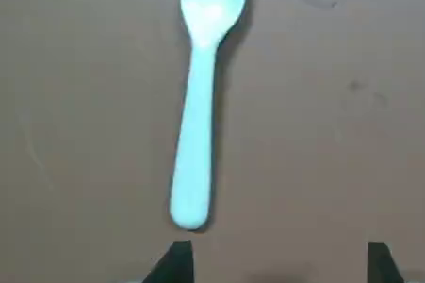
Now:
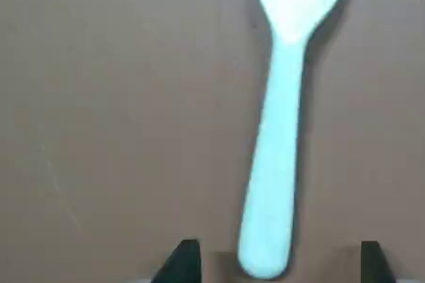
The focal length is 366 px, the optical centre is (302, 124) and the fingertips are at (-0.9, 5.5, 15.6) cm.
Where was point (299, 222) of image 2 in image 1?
[216, 186]
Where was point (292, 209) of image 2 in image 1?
[210, 175]
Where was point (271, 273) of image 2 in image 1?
[194, 224]
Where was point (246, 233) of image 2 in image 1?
[175, 194]
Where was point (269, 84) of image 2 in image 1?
[187, 80]
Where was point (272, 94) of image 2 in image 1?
[192, 88]
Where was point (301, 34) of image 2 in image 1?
[211, 41]
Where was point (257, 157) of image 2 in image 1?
[182, 137]
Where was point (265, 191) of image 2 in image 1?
[189, 161]
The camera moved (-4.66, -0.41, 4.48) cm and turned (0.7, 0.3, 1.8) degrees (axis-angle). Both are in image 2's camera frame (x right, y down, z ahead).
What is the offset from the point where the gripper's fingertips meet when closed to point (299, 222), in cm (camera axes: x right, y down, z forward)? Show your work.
Match in image 1: (216, 186)
Lens distortion: small
With the camera's turn undone = (216, 186) rotated by (-0.7, -0.3, -1.8) degrees = (216, 193)
Parallax in x = 216 − 299 = -83 px
Pixels from centre = 216 − 302 = -86 px
Depth = (focal length × move right − pixels from centre × move ahead) ÷ parallax = (366 × (-4.66) − (-86) × 4.48) ÷ (-83) = (-1705.56 − (-385.28)) ÷ (-83) = -1320.28 ÷ (-83) = 15.9 cm
Right of the camera = (x − centre x) × depth ÷ focal length = (299 − 302) × 15.9 ÷ 366 = -0.1 cm
Down from the camera = (y − centre y) × depth ÷ focal length = (222 − 124) × 15.9 ÷ 366 = 4.3 cm
Offset = (right, down, depth) − fingertips = (-0.1, 4.3, 15.9) − (-0.9, 5.5, 15.6) = (0.8, -1.2, 0.3) cm
Between the fingers? maybe
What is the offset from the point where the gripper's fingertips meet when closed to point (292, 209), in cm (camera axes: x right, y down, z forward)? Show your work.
Match in image 1: (210, 175)
Lens distortion: small
With the camera's turn undone = (210, 175) rotated by (-0.7, -0.3, -1.8) degrees = (210, 183)
Parallax in x = 210 − 292 = -82 px
Pixels from centre = 210 − 302 = -92 px
Depth = (focal length × move right − pixels from centre × move ahead) ÷ parallax = (366 × (-4.66) − (-92) × 4.48) ÷ (-82) = (-1705.56 − (-412.16)) ÷ (-82) = -1293.4 ÷ (-82) = 15.8 cm
Right of the camera = (x − centre x) × depth ÷ focal length = (292 − 302) × 15.8 ÷ 366 = -0.4 cm
Down from the camera = (y − centre y) × depth ÷ focal length = (209 − 124) × 15.8 ÷ 366 = 3.7 cm
Offset = (right, down, depth) − fingertips = (-0.4, 3.7, 15.8) − (-0.9, 5.5, 15.6) = (0.5, -1.8, 0.2) cm
Between the fingers? maybe
